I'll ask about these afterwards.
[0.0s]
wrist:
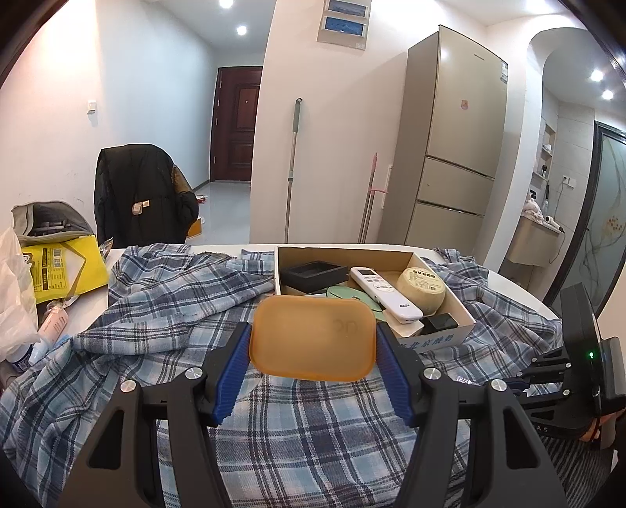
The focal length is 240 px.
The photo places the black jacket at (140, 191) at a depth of 100.4 centimetres.
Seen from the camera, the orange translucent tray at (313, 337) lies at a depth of 11.0 centimetres.
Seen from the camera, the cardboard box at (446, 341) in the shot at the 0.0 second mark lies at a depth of 24.9 centimetres.
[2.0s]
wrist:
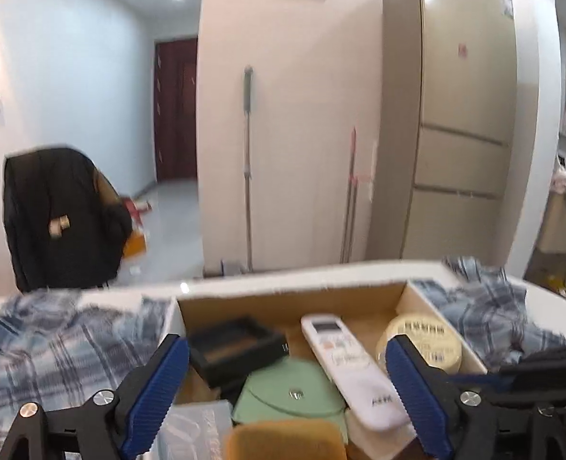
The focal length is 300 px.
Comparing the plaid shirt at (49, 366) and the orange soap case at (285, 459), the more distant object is the plaid shirt.
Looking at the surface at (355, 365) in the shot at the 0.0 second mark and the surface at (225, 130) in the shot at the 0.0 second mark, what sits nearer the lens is the surface at (355, 365) in the shot at the 0.0 second mark.
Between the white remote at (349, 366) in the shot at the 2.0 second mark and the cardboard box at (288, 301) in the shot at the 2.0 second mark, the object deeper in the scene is the cardboard box.
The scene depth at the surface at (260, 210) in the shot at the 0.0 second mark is 163.1 centimetres.
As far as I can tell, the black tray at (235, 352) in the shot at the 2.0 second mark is 19.5 centimetres from the camera.
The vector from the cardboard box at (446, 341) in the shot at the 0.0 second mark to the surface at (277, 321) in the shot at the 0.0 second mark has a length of 23.5 centimetres.
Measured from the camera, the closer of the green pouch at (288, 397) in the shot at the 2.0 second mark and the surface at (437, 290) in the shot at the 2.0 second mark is the green pouch at (288, 397) in the shot at the 2.0 second mark.
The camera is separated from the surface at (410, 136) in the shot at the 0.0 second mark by 121.4 centimetres.
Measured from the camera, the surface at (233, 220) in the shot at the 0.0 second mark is 251.1 centimetres away.
